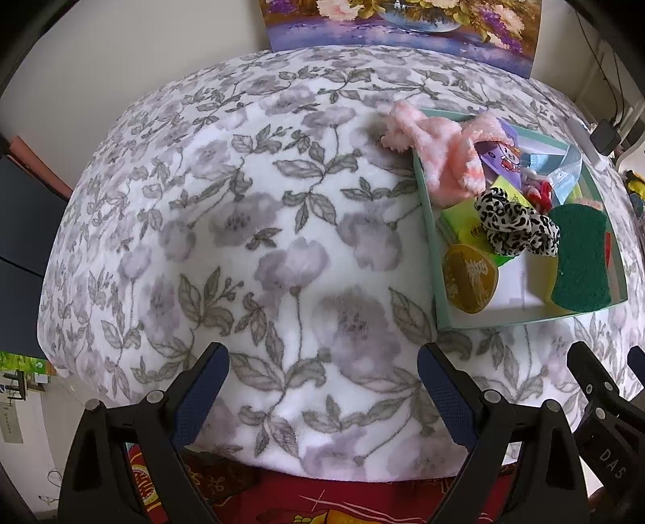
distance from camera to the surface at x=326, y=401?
Around 17.4 centimetres.

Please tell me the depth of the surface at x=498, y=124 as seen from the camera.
17.2 centimetres, roughly.

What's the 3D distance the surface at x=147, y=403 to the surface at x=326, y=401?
Roughly 14.0 centimetres in a straight line.

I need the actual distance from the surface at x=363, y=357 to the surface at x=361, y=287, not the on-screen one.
Close to 5.6 centimetres.

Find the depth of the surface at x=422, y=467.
Close to 14.4 centimetres.

